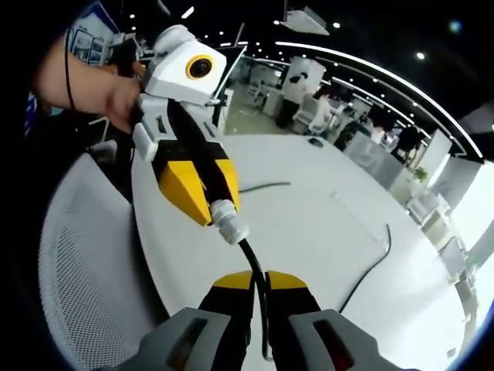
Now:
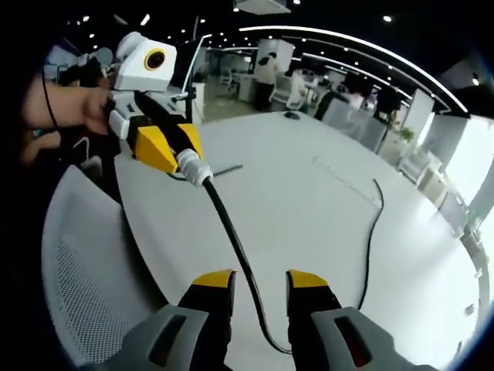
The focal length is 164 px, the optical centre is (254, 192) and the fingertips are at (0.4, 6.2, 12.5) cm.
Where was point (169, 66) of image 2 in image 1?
[214, 78]
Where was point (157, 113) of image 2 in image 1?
[192, 138]
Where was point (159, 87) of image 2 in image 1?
[198, 100]
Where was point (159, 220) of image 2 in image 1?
[170, 232]
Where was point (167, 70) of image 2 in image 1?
[211, 83]
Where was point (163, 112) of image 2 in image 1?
[199, 138]
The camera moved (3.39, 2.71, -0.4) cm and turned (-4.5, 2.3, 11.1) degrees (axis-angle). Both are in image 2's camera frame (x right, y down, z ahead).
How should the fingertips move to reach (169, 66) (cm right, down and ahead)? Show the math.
Match in image 1: (214, 78)
Lens distortion: too large to triangulate
Depth by eye ≈ 13.2 cm
Right of the camera ≈ -10.2 cm
Down from the camera ≈ -15.1 cm
From the fingertips = (right, down, depth) − fingertips = (-10.2, -15.1, 13.2) − (0.4, 6.2, 12.5) = (-10.6, -21.3, 0.7) cm
Between the fingers? no
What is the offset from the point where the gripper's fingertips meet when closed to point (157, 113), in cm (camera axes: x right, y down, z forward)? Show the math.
Match in image 1: (192, 138)
Lens distortion: too large to triangulate
Depth by eye ≈ 13.9 cm
Right of the camera ≈ -10.5 cm
Down from the camera ≈ -8.5 cm
From the fingertips = (right, down, depth) − fingertips = (-10.5, -8.5, 13.9) − (0.4, 6.2, 12.5) = (-10.9, -14.7, 1.4) cm
Between the fingers? no
